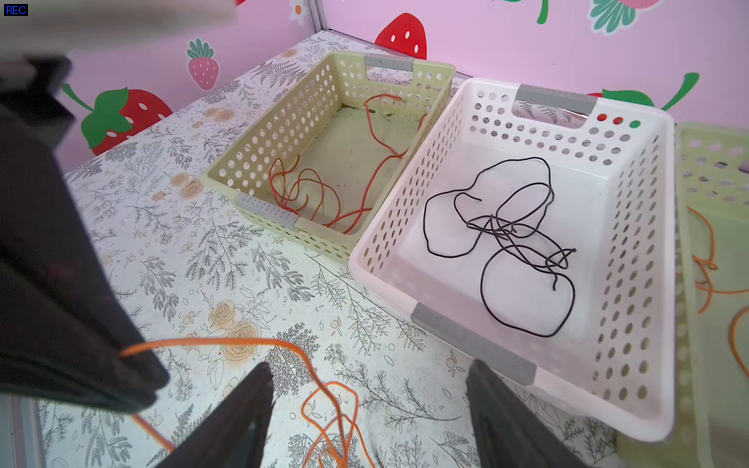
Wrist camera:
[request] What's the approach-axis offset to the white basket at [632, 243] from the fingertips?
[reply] 13.2 cm
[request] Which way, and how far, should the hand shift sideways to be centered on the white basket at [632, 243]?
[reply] 22.9 cm to the right
